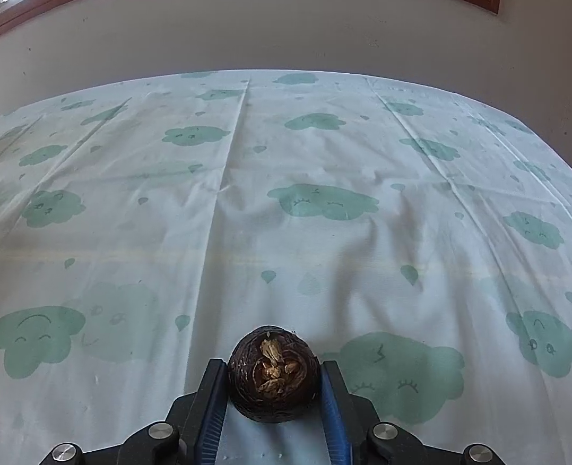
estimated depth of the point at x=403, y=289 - 0.162 m
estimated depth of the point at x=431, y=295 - 0.160 m
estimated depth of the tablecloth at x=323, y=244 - 0.183 m
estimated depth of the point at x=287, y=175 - 0.239 m
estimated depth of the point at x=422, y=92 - 0.478 m
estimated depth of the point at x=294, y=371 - 0.104 m
